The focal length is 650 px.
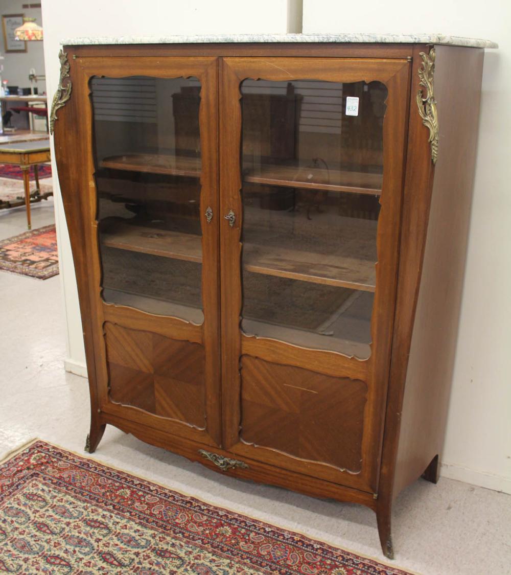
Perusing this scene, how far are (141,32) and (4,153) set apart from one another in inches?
124

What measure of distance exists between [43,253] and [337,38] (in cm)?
341

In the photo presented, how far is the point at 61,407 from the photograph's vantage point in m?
2.53

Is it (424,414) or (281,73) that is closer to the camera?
(281,73)

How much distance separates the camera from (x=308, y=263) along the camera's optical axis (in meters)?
1.73

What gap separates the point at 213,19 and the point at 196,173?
0.63m

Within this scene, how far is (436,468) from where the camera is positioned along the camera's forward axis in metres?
2.09

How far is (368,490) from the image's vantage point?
70.1 inches

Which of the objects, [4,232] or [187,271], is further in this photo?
[4,232]

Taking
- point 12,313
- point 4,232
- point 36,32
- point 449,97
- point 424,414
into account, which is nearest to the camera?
point 449,97

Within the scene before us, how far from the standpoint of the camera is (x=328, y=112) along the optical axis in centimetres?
158

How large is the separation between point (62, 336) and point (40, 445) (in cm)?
96

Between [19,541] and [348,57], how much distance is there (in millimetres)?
1552

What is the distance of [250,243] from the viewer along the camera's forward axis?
1757mm

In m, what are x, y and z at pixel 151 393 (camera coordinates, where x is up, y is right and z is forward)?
(-0.34, -0.33, 2.06)

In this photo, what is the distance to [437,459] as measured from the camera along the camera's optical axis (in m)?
2.08

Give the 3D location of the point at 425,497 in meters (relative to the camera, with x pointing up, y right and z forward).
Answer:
(-0.66, 0.54, 2.03)

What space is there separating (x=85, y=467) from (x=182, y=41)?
138 centimetres

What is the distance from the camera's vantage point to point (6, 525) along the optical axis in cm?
187

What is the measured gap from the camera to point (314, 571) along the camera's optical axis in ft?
5.62

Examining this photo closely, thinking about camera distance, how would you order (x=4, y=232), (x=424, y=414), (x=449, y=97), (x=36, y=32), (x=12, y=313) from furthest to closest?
(x=36, y=32) → (x=4, y=232) → (x=12, y=313) → (x=424, y=414) → (x=449, y=97)

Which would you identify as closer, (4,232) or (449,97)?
(449,97)

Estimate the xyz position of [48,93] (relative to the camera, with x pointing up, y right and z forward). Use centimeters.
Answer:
(74, -79, 247)
